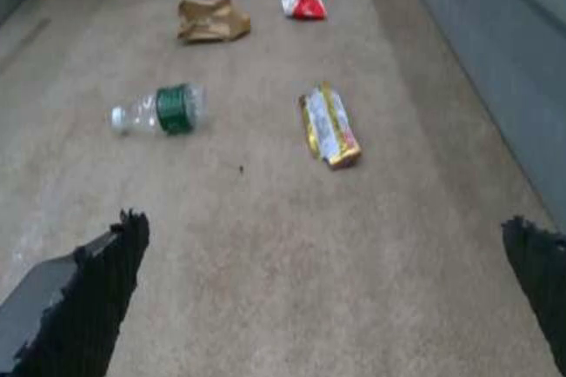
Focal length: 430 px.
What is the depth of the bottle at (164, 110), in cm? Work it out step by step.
Physical size ≈ 17.8 cm
Opposite edges: (108, 119), (204, 105)
Size in the image = √((204 − 108)² + (119 − 105)²) = 97 px
Distance = focal length × physical size ÷ size in the image = 430 × 17.8 ÷ 97 = 78.9 cm
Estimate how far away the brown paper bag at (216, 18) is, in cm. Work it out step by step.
Physical size ≈ 16.8 cm
Opposite edges: (180, 21), (249, 17)
Size in the image = √((249 − 180)² + (21 − 17)²) = 69 px
Distance = focal length × physical size ÷ size in the image = 430 × 16.8 ÷ 69 = 104.7 cm
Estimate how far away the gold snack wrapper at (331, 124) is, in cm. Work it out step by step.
Physical size ≈ 7.1 cm
Opposite edges: (307, 134), (347, 119)
Size in the image = √((347 − 307)² + (134 − 119)²) = 43 px
Distance = focal length × physical size ÷ size in the image = 430 × 7.1 ÷ 43 = 71.0 cm
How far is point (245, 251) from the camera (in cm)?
57.4
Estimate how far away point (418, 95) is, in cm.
79.5
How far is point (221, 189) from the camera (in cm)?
66.6
